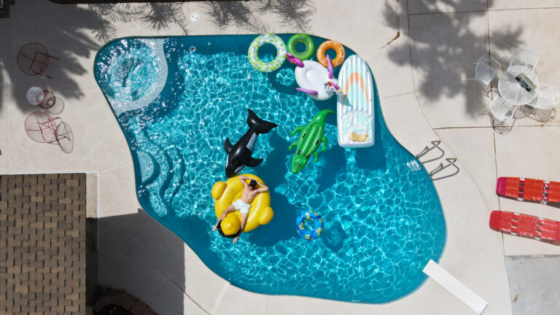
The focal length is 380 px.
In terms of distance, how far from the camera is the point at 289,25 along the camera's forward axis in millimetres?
10086

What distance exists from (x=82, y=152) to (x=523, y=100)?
37.6ft

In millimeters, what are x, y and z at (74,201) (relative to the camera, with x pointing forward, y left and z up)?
(7508, 4069, -871)

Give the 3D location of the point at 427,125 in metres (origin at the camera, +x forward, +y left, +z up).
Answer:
(10.12, -3.93, 0.84)

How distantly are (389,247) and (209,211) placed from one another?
4.87 metres

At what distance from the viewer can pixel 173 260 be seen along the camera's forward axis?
9.89 metres

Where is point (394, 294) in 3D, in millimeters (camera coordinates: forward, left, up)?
(9977, -2995, -3608)

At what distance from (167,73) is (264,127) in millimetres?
3159

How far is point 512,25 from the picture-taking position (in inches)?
402

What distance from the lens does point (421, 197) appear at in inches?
397

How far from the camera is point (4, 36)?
9.95 meters

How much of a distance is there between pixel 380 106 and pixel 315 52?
7.45 feet

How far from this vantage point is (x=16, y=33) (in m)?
9.96

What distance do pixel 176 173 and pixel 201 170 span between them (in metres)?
0.67

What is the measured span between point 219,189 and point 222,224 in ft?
2.70

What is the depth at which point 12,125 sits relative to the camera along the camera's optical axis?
32.5ft

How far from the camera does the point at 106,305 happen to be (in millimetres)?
9516

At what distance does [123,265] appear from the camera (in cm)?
980
